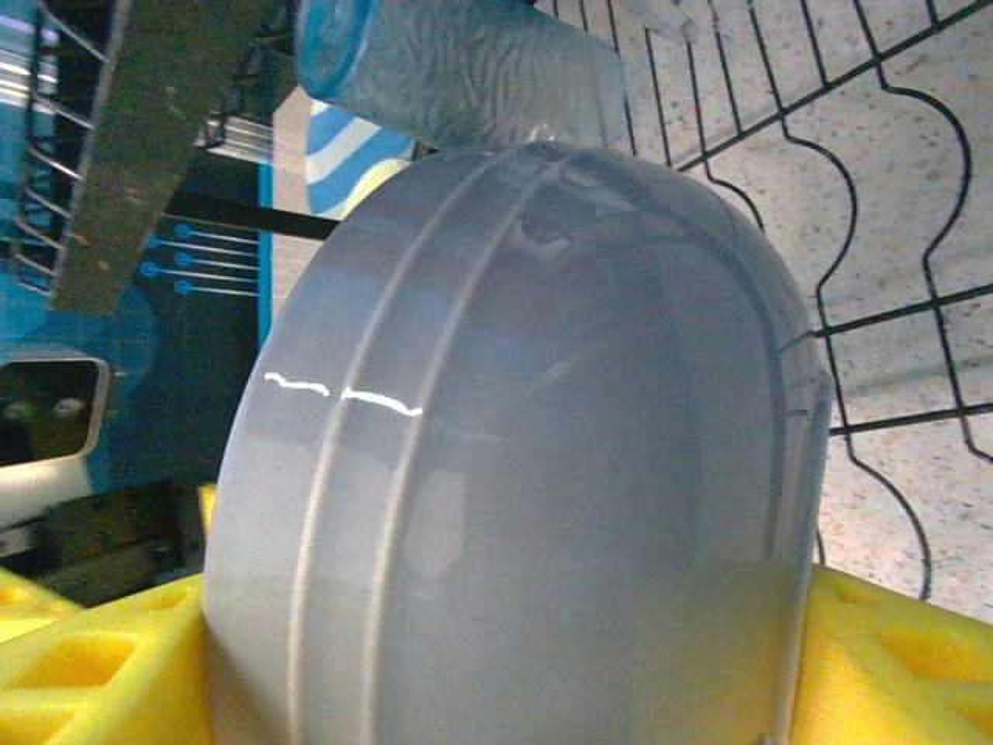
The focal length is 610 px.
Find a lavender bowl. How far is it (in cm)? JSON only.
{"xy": [512, 466], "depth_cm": 6.4}
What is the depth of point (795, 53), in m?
0.248
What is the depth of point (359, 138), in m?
0.514
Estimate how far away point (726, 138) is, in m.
0.278
